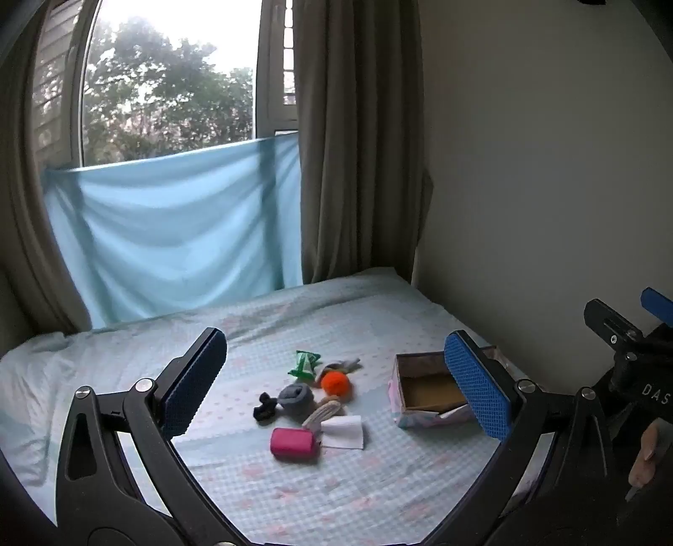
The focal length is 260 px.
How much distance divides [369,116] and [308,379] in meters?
0.926

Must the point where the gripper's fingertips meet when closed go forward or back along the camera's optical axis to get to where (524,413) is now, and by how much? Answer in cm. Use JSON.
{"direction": "back", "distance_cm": 7.6}

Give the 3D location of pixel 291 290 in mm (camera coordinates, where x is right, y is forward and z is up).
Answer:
(-176, 1002, -108)

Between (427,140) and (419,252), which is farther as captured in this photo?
(419,252)

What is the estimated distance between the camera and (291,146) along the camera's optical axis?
3.081 feet

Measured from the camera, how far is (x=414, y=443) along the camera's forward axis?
499 mm

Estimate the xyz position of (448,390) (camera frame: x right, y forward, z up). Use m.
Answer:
(0.315, 0.619, -0.362)

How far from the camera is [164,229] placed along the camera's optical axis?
85.5 cm

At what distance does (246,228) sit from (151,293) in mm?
528

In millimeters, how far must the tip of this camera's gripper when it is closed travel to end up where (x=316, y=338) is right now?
727

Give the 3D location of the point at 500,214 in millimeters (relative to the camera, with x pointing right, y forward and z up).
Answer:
(564, 757, 166)

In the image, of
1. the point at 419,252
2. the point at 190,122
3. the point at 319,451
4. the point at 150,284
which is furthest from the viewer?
the point at 419,252

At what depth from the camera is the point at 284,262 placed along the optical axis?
117.3 centimetres

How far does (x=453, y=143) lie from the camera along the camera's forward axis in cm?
86.8

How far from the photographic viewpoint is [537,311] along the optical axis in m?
0.661

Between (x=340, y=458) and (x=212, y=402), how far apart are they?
376 mm

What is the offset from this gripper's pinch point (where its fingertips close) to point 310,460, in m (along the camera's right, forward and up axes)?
(-0.060, 0.339, -0.422)

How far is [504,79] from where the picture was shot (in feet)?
1.870

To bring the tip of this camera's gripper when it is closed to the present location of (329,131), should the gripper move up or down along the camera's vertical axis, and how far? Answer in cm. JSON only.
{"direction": "up", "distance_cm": 46.1}

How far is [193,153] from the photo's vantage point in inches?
31.34

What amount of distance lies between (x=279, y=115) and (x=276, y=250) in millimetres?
585

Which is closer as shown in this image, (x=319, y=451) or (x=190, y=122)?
(x=319, y=451)

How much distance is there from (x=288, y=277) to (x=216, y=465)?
2.904 feet

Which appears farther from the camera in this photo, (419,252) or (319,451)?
(419,252)

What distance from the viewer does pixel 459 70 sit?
716 mm

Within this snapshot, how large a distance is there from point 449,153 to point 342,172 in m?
0.450

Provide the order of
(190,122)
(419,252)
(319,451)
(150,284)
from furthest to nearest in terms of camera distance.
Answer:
(419,252), (150,284), (190,122), (319,451)
